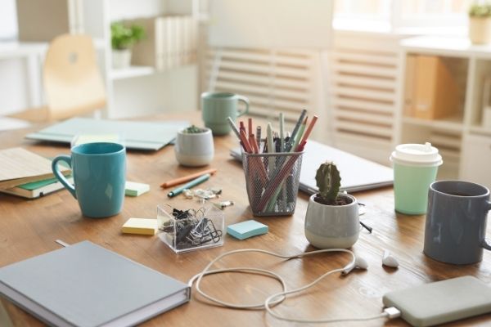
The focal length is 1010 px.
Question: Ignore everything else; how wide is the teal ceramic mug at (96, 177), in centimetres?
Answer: 10.9

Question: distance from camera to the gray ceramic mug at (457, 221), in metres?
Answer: 1.304

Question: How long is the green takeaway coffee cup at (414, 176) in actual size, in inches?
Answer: 4.1

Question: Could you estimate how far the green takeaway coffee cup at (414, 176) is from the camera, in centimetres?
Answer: 146.7

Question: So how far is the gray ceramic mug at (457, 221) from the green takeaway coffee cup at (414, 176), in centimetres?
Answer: 17.5

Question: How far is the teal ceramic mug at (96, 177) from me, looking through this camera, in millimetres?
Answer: 1441

